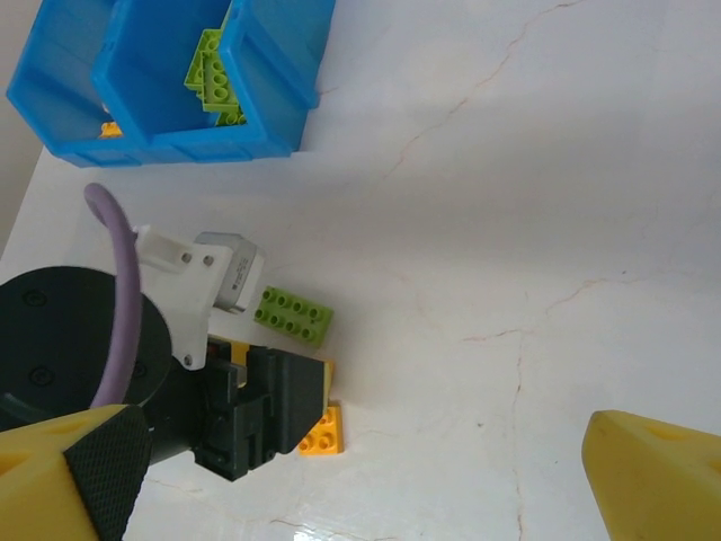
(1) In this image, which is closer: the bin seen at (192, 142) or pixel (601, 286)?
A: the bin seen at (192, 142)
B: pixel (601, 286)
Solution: B
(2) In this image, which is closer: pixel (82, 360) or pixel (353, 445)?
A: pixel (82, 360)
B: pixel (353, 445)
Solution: A
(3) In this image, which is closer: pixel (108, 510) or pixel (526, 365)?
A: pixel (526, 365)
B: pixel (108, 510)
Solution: B
